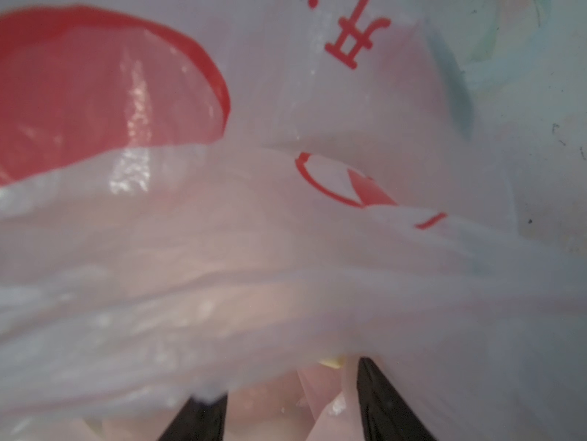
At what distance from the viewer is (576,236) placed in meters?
0.193

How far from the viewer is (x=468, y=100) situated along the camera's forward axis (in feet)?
0.568

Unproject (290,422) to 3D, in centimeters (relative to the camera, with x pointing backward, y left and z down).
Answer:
(-16.6, 0.2, 13.1)

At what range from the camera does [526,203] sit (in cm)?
18.5

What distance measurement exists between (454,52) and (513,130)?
0.067m

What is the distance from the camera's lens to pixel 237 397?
0.160 m

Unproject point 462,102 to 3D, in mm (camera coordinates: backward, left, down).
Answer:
(-172, -114, -74)

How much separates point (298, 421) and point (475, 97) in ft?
0.792

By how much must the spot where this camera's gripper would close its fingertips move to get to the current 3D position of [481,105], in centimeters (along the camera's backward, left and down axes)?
(-8.3, -13.1, -12.8)

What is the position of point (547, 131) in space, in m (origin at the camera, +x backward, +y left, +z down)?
(-0.184, -0.184, -0.060)

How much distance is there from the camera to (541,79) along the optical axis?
0.591 ft

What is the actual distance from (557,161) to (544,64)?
0.064 m

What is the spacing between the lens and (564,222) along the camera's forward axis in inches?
7.51

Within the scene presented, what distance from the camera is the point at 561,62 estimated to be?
182mm

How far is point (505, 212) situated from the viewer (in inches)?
7.18

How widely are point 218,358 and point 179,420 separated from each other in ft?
0.229

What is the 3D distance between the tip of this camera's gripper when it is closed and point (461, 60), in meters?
0.206

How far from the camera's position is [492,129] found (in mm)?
177

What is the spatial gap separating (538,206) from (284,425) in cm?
23.7

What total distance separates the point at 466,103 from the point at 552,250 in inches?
4.95
